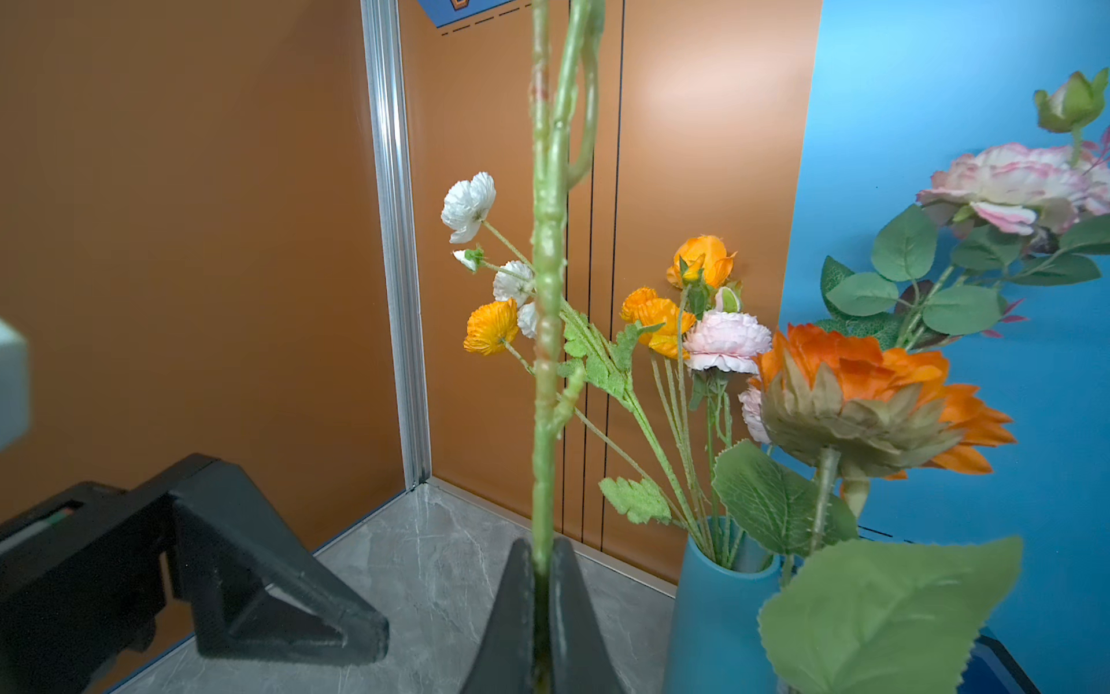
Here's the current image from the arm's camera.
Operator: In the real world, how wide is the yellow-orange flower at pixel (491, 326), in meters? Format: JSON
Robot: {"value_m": 0.048}
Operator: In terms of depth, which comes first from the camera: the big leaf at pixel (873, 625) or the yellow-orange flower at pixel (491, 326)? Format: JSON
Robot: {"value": "big leaf"}
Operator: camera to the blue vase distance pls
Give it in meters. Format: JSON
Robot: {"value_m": 0.320}
